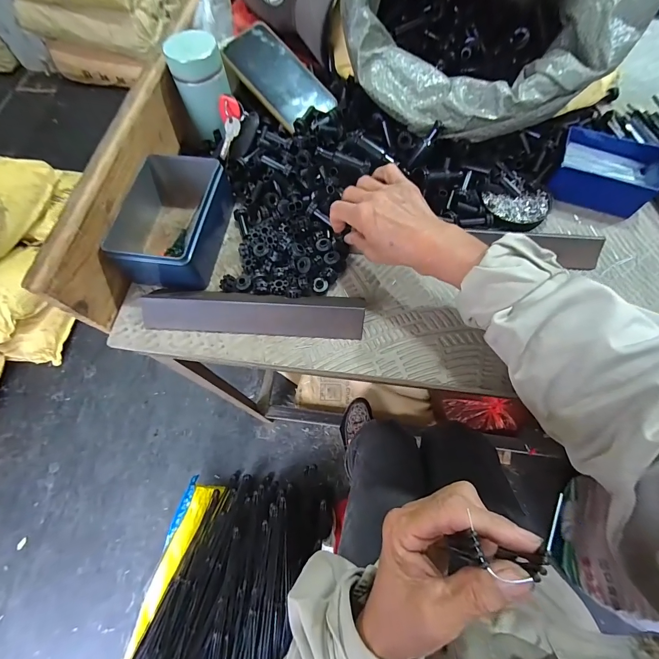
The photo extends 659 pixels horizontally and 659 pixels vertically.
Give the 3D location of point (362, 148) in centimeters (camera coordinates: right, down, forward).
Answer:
(3.9, -21.7, 40.1)

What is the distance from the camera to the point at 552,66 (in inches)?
14.01

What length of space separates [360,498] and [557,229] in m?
0.459

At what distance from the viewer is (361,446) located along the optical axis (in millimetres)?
569

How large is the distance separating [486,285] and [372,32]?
0.327m

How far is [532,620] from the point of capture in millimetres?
372

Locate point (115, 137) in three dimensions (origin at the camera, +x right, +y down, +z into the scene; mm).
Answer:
(-228, -205, 356)

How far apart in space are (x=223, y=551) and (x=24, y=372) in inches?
39.78

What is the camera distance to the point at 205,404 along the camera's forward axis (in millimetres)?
1196

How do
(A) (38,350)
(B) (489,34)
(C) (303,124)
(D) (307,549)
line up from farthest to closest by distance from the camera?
(A) (38,350) > (D) (307,549) > (B) (489,34) > (C) (303,124)

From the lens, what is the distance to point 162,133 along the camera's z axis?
1.407ft

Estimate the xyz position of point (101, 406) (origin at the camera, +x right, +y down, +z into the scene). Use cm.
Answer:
(-81.6, 27.5, 119.7)

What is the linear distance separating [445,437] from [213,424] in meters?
0.851

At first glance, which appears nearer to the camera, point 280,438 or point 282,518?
point 282,518

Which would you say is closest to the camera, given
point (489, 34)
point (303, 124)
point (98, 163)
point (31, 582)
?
point (98, 163)

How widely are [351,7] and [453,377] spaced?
403mm

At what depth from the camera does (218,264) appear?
410mm

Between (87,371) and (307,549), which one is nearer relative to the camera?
(307,549)

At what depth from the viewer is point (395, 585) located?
7.58 inches

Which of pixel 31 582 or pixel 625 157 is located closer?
pixel 625 157

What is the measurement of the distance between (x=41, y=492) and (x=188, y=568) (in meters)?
0.582

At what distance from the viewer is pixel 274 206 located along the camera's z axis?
0.415 metres

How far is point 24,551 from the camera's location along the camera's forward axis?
1.049 metres
